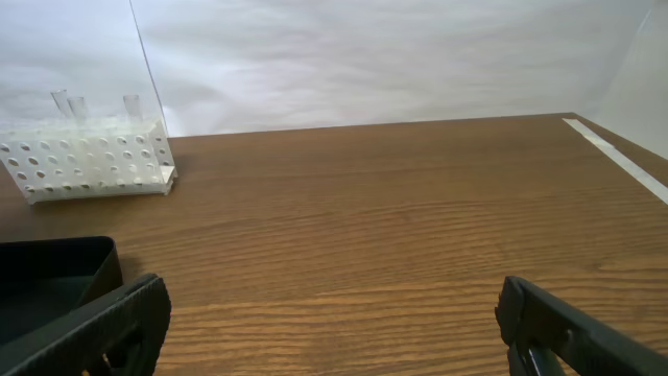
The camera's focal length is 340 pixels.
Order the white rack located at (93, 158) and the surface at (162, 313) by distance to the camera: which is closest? The surface at (162, 313) is nearer.
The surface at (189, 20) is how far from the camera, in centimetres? Depth: 51.4 centimetres.
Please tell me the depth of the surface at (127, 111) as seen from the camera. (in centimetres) That's 54.8 centimetres.
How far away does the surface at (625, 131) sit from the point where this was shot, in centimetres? Its depth is about 62.3 centimetres.
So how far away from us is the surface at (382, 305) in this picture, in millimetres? Around 298 millimetres.
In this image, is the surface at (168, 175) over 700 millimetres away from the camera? no
